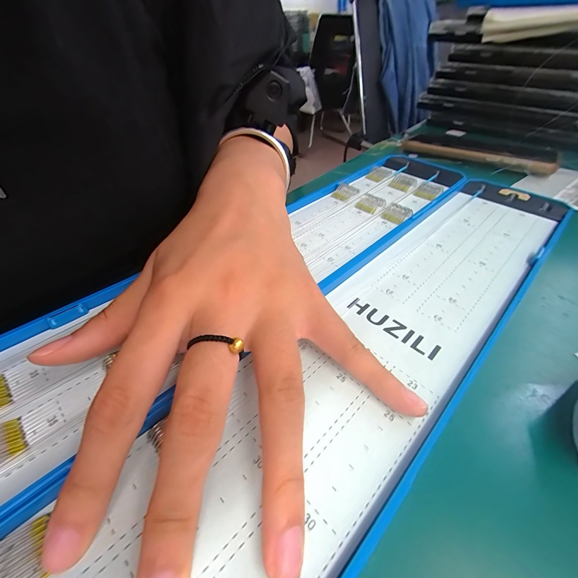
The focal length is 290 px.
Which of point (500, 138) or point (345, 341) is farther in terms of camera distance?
point (500, 138)

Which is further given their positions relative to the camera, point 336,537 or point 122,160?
point 122,160

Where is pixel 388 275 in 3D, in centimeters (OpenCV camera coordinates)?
(6.6, -0.9, 19.2)

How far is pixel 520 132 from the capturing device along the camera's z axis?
440 millimetres

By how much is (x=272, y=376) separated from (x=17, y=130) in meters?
0.167

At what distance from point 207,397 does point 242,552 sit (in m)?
0.050

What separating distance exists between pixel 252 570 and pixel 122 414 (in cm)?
6.2

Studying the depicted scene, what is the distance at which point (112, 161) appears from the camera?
16.9 cm

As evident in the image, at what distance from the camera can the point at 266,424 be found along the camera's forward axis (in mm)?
100

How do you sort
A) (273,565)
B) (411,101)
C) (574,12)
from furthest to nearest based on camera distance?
(411,101) > (574,12) > (273,565)

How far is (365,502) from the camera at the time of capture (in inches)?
3.96

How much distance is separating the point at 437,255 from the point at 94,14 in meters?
0.239

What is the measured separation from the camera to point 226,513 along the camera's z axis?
0.099 m

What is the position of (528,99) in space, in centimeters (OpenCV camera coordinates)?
(33.8, -26.8, 40.9)

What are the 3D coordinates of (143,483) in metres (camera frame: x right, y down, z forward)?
(-0.052, 0.070, 0.105)

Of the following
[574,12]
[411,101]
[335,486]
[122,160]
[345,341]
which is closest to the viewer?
[335,486]

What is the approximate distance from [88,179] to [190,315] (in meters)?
0.119

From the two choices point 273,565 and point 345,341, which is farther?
point 345,341

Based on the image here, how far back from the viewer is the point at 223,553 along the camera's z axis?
0.299ft

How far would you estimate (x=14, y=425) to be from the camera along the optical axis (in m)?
0.117

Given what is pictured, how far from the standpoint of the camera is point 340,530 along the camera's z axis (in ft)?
0.312

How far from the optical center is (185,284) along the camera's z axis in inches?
4.67
